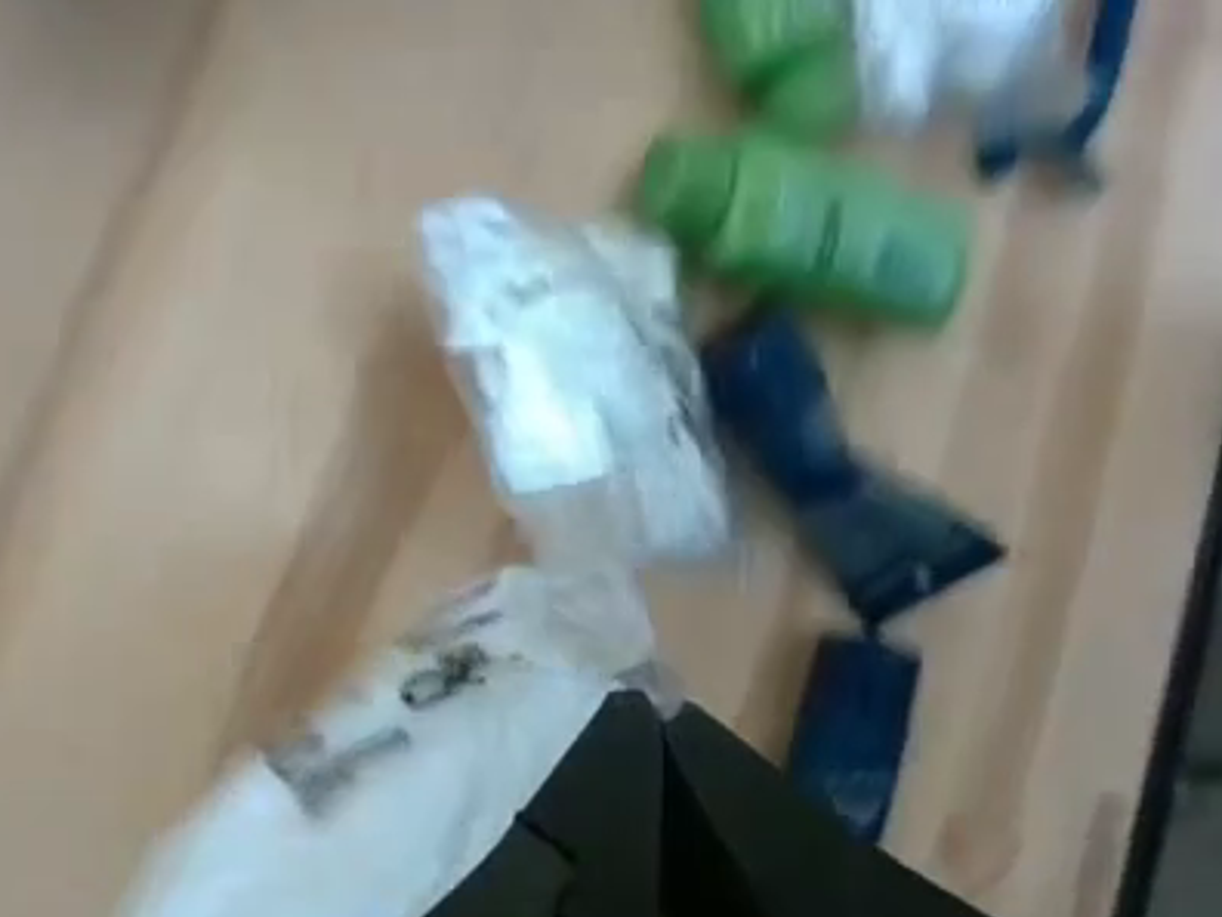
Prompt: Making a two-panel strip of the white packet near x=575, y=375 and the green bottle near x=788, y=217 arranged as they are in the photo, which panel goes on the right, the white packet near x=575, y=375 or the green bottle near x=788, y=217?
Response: the green bottle

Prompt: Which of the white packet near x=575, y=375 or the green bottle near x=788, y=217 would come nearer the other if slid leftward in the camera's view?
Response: the green bottle

